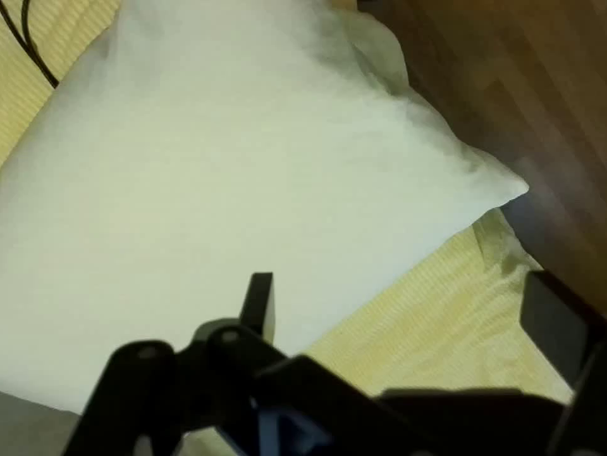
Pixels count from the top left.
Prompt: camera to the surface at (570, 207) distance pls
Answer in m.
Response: about 1.330 m

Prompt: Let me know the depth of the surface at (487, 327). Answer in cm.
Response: about 71.0 cm

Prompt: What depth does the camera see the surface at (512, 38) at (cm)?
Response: about 108.2 cm

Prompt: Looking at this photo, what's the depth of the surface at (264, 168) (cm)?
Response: about 40.6 cm

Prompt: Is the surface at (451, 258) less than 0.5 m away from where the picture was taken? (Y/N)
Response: N

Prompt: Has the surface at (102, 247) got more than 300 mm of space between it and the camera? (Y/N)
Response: Y

